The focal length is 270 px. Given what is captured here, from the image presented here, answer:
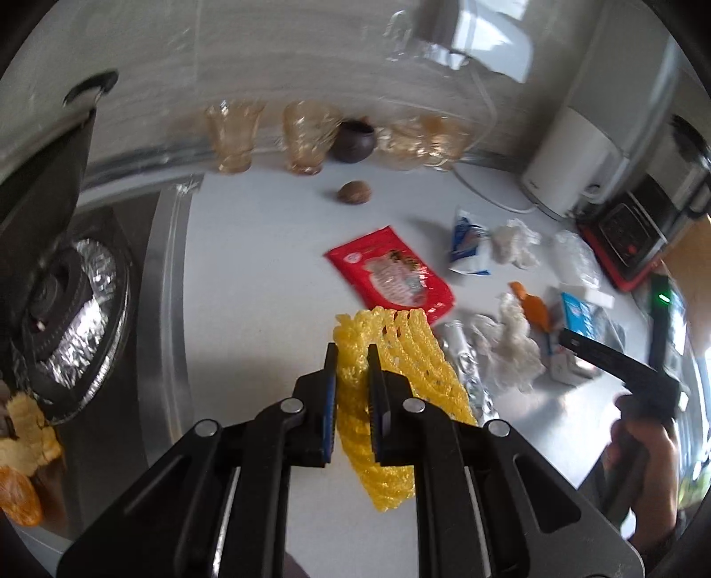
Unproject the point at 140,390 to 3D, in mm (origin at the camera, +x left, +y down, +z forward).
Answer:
(159, 76, 151)

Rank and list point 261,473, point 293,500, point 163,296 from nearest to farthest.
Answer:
point 261,473 → point 293,500 → point 163,296

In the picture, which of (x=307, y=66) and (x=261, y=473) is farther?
(x=307, y=66)

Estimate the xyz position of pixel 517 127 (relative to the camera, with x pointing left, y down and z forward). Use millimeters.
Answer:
(-391, -380, 470)

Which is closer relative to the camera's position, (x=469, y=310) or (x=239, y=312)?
(x=239, y=312)

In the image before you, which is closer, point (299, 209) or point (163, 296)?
point (163, 296)

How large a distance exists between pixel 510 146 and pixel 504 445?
70.0 centimetres

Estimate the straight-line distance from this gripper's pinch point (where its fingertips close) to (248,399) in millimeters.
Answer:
99

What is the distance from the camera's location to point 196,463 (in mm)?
49

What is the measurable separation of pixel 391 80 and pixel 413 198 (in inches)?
7.97

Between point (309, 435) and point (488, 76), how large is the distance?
23.03 inches

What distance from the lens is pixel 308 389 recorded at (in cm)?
8.9

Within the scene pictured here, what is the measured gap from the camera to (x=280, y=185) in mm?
324

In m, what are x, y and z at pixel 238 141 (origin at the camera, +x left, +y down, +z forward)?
(0.143, -0.190, 0.293)

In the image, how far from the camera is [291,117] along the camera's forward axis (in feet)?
0.937

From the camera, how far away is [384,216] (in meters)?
0.327

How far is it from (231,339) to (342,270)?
0.396 ft

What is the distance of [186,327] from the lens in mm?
197

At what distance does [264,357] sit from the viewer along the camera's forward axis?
20.0 cm

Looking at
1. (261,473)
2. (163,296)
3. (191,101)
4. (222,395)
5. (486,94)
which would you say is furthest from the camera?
(486,94)

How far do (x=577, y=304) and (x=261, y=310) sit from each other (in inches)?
14.48

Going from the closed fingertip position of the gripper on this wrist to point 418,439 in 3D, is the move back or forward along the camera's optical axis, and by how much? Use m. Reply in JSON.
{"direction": "back", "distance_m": 0.065}

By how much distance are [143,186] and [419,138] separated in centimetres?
41.3

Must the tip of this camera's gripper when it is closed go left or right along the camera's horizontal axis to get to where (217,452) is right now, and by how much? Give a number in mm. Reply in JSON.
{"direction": "left", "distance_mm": 35}

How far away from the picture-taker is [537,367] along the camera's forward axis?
0.697 feet

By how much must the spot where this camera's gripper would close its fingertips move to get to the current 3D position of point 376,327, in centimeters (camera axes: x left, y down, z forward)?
(-1.4, -1.5, 1.3)

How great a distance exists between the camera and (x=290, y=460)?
63 millimetres
